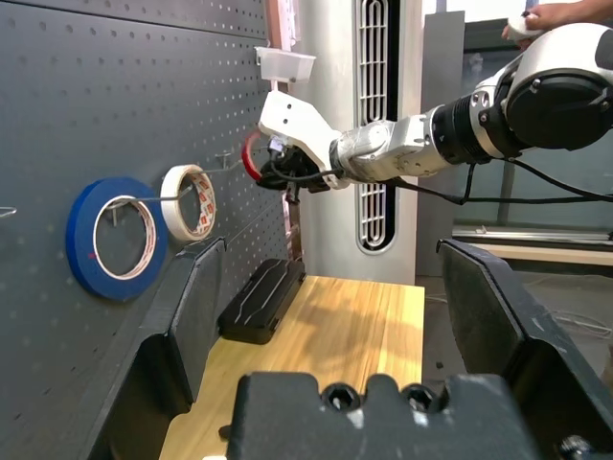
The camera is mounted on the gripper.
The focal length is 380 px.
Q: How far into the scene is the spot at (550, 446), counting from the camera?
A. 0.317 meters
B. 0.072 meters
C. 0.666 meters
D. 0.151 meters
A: B.
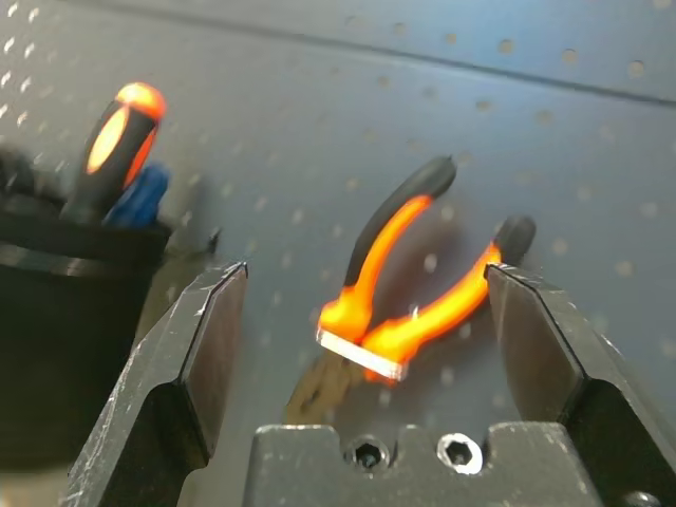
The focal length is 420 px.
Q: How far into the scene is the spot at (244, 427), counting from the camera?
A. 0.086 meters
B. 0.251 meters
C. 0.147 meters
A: B.
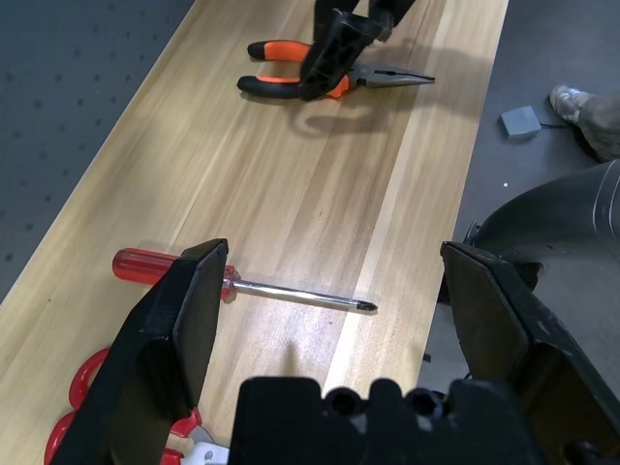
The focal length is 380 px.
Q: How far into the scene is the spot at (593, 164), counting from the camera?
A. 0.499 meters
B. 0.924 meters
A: B.
